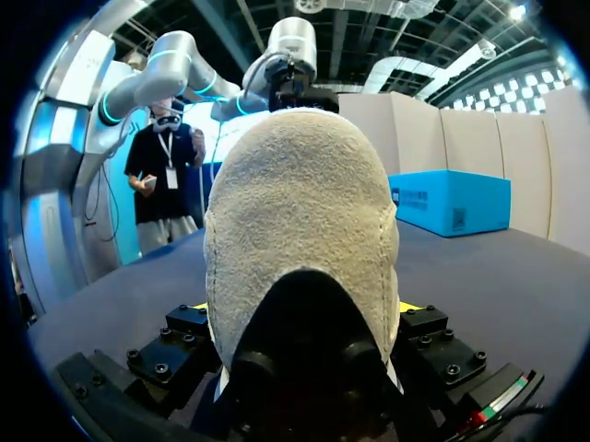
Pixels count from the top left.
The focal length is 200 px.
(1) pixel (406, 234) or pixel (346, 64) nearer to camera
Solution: Pixel (406, 234).
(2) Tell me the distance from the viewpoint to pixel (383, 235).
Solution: About 6.7 cm.
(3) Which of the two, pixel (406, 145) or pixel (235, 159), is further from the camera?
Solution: Pixel (406, 145).
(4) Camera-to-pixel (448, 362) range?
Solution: About 4.0 cm.
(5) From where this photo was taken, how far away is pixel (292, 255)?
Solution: About 6.1 cm.
